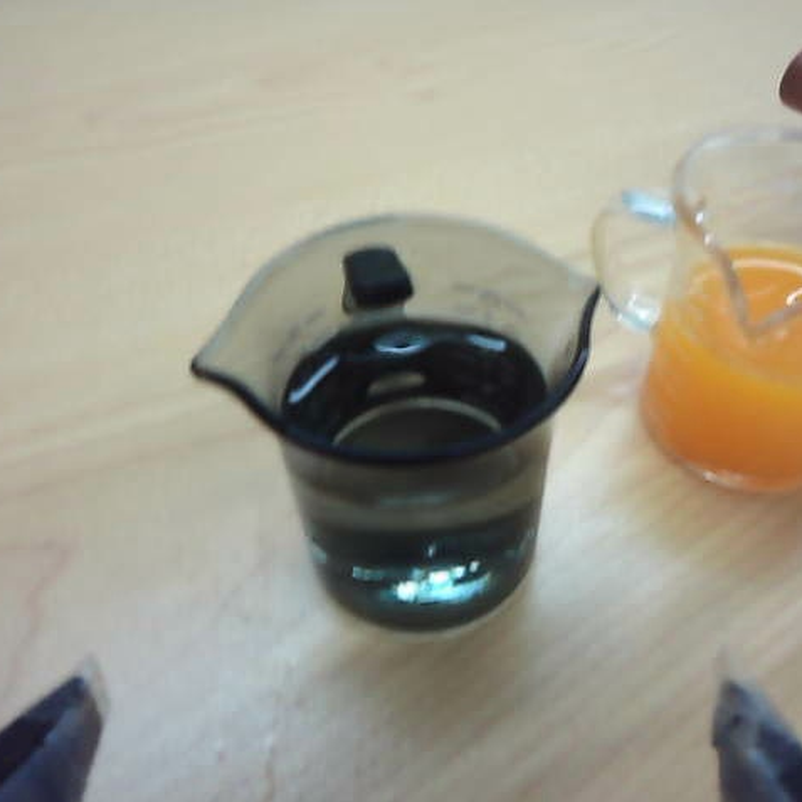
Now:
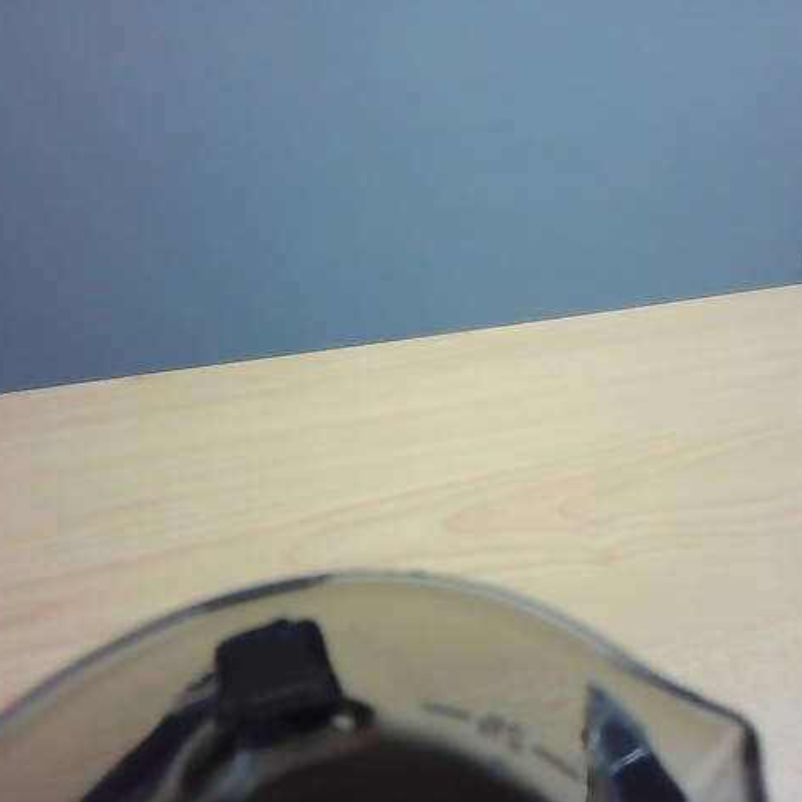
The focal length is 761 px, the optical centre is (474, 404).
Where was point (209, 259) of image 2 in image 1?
out of view
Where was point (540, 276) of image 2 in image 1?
out of view
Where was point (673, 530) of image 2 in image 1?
[492, 72]
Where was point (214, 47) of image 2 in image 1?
out of view
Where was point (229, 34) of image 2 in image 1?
out of view
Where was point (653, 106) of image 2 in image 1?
out of view
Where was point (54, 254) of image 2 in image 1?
out of view
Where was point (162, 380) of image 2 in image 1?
out of view
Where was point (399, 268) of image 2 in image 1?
out of view
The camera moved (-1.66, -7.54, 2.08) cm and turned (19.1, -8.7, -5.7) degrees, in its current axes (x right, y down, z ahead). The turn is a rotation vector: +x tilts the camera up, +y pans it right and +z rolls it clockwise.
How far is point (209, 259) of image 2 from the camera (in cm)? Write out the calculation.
Same point in image 1: out of view, so can't triangulate
Depth ≈ 51.7 cm
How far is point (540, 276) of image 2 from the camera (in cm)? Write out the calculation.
Same point in image 1: out of view, so can't triangulate
Depth ≈ 58.7 cm
